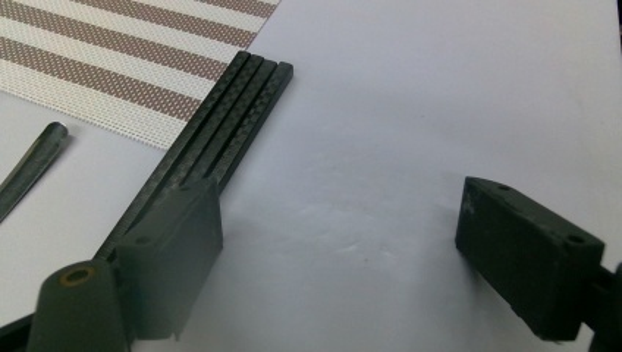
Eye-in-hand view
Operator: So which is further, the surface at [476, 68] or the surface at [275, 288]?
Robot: That would be the surface at [476, 68].
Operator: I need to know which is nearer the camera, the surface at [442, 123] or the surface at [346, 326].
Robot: The nearer one is the surface at [346, 326].
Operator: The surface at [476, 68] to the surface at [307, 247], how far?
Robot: Best guess: 4.2 in.
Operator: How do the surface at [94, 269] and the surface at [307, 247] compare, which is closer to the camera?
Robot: The surface at [94, 269] is closer.
